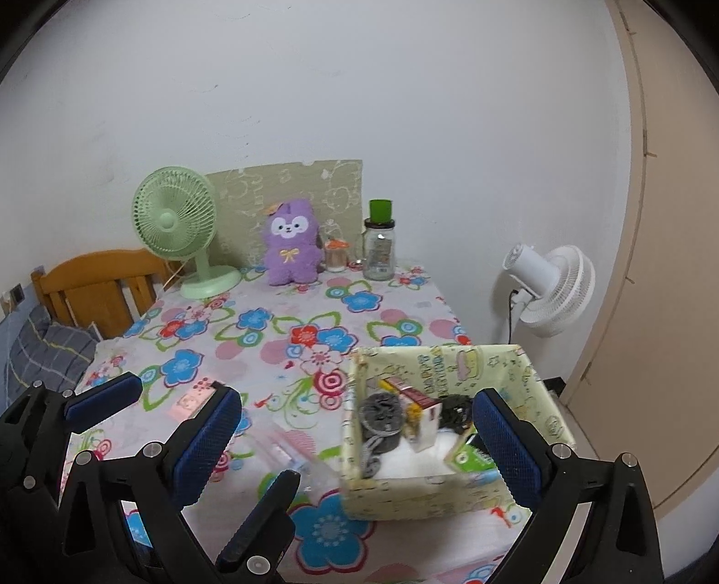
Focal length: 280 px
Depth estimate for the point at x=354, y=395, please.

0.231 m.

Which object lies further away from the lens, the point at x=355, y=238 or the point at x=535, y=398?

The point at x=355, y=238.

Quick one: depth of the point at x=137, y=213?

0.457 m.

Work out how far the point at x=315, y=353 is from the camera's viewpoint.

0.429 m.

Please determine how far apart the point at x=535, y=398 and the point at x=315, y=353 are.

0.318 m.

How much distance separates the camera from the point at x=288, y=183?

0.684 m.

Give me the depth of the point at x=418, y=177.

0.701 m.

